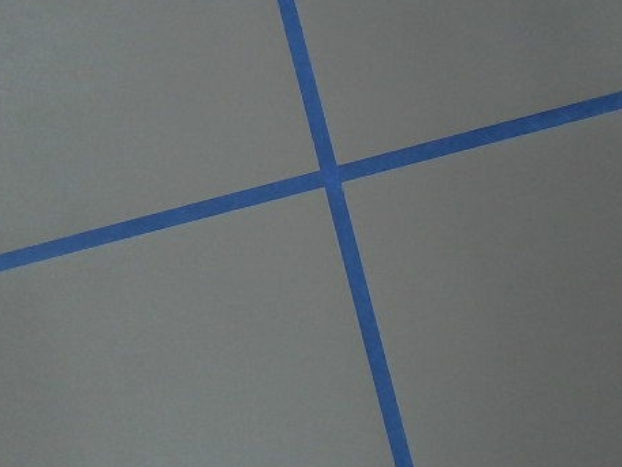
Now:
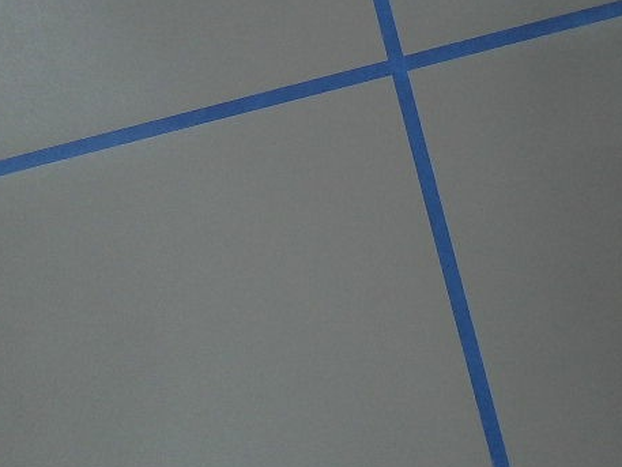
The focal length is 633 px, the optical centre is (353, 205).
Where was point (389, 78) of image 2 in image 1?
[321, 190]
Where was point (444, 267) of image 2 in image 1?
[382, 400]
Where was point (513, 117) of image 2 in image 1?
[458, 235]
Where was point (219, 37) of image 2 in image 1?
[134, 144]
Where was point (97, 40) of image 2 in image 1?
[1, 147]
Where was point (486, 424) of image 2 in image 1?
out of view
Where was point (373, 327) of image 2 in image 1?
[305, 465]
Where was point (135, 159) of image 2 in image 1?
[45, 280]
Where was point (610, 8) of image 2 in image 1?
[567, 112]
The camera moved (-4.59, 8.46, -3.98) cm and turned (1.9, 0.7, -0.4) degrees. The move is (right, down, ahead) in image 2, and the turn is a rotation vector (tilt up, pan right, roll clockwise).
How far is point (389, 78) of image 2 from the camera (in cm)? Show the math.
In image 1: (321, 190)
Lens distortion: small
Without the rotation = (321, 190) rotated by (-1.9, -0.7, 0.4) degrees = (313, 211)
Shift in y = 211 - 78 = 133 px
Pixels from centre = 211 - 205 = 6 px
Depth = (focal length * move down - pixels from centre * move ahead) / shift = (633 * 8.46 - 6 * (-3.98)) / 133 = (5355.18 - (-23.88)) / 133 = 5379.06 / 133 = 40.4 cm
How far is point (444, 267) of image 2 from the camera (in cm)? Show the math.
In image 1: (382, 400)
Lens distortion: small
Without the rotation = (382, 400) rotated by (-1.9, -0.7, 0.4) degrees = (373, 423)
Shift in y = 423 - 267 = 156 px
Pixels from centre = 423 - 205 = 218 px
Depth = (focal length * move down - pixels from centre * move ahead) / shift = (633 * 8.46 - 218 * (-3.98)) / 156 = (5355.18 - (-867.64)) / 156 = 6222.82 / 156 = 39.9 cm
